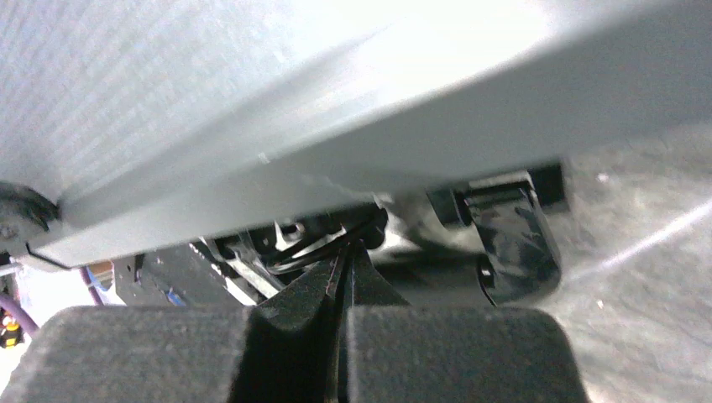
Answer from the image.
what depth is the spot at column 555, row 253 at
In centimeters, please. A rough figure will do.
11 centimeters

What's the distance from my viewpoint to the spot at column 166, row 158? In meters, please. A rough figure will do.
0.08 meters

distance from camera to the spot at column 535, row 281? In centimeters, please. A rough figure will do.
12 centimeters

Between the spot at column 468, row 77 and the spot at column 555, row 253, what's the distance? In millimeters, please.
91 millimeters

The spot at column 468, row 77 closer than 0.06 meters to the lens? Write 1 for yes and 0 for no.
1

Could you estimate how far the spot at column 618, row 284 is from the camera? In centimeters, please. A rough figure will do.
12 centimeters

